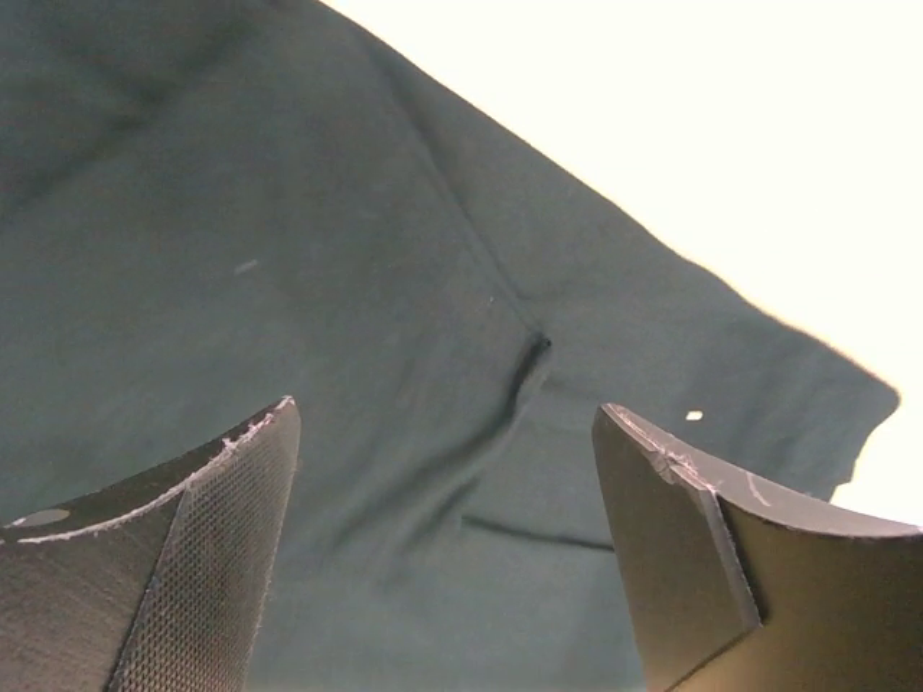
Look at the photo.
Does the ray from the fingers go within 0.03 metres of the black cloth at (254, 212)?
No.

Given the gripper's current pointing direction, how far ahead of the fingertips is the black cloth at (254, 212) (meters)?
0.09

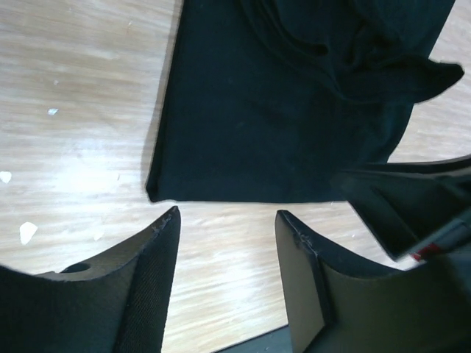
Does the ray from the fingers go within 0.02 metres of the cloth at (290, 92)?
No.

Given the gripper's current pointing direction, how far ahead of the fingertips is the cloth at (290, 92) (meters)?
0.14

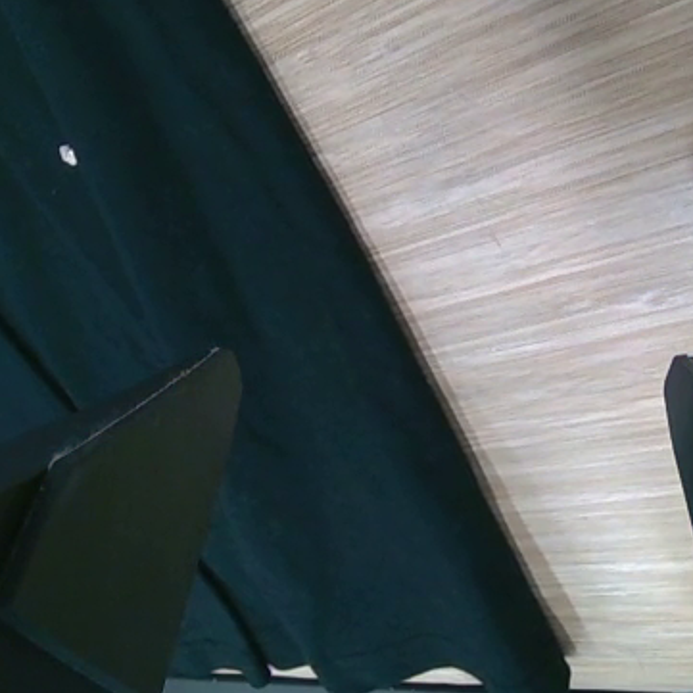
Given the gripper's current pointing direction, how far ahead of the fingertips is the dark cloth at (31, 6) (meters)?
0.12

